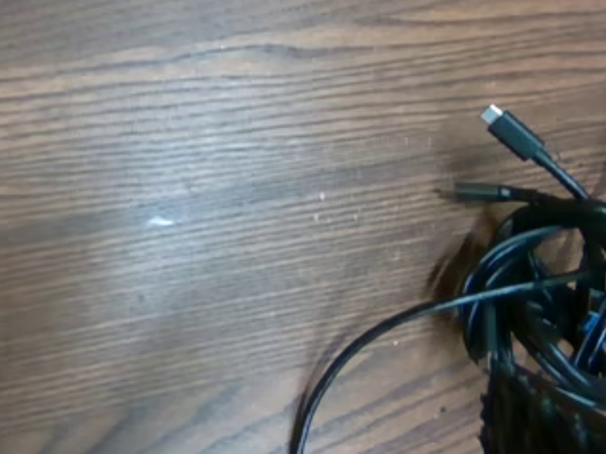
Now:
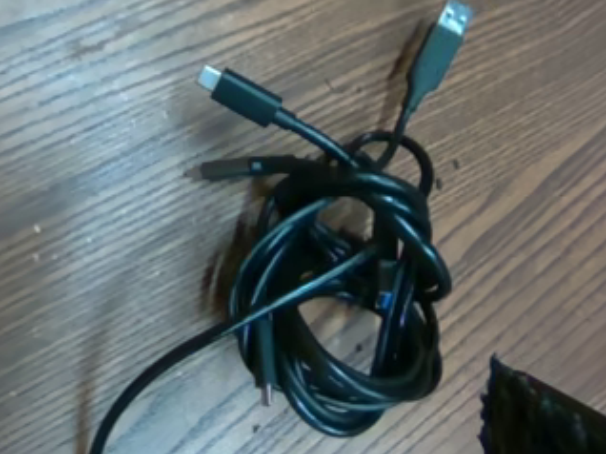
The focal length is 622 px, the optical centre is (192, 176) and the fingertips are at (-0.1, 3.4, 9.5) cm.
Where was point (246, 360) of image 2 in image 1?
[468, 334]
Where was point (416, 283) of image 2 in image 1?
out of view
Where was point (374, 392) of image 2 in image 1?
[583, 376]
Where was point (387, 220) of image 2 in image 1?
out of view
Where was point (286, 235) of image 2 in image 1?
[517, 249]
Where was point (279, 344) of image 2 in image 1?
[499, 327]
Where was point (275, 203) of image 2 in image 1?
[512, 222]
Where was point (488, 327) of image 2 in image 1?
out of view
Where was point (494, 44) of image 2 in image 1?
out of view
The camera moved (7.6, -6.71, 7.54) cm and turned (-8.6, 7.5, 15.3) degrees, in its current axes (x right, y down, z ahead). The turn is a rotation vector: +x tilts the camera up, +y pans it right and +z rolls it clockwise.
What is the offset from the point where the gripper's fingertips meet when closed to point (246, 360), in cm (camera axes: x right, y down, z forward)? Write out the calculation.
Match in image 1: (468, 334)
Lens distortion: small
Corrected for the turn = (468, 334) rotated by (8.6, -7.5, -15.3) degrees = (390, 171)
Shift in y = 171 - 360 = -189 px
Pixels from centre = 171 - 176 = -5 px
Depth = (focal length × move down - pixels from centre × move ahead) / shift = (622 × (-6.71) - (-5) × 7.54) / (-189) = (-4173.62 - (-37.7)) / (-189) = -4135.92 / (-189) = 21.9 cm
Right of the camera = (x - centre x) × depth / focal length = (246 - 192) × 21.9 / 622 = 1.9 cm
Down from the camera = (y - centre y) × depth / focal length = (360 - 176) × 21.9 / 622 = 6.5 cm
Offset = (right, down, depth) - fingertips = (1.9, 6.5, 21.9) - (-0.1, 3.4, 9.5) = (2.0, 3.1, 12.4) cm
Between the fingers? no
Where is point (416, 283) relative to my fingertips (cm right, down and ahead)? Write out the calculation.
Match in image 1: out of view, so can't triangulate
Estimated depth ≈ 22.6 cm
Right of the camera = (x - centre x) × depth / focal length = (416 - 192) × 22.6 / 622 = 8.1 cm
Down from the camera = (y - centre y) × depth / focal length = (283 - 176) × 22.6 / 622 = 3.9 cm
Offset = (right, down, depth) - fingertips = (8.1, 3.9, 22.6) - (-0.1, 3.4, 9.5) = (8.2, 0.5, 13.1) cm
Between the fingers? no
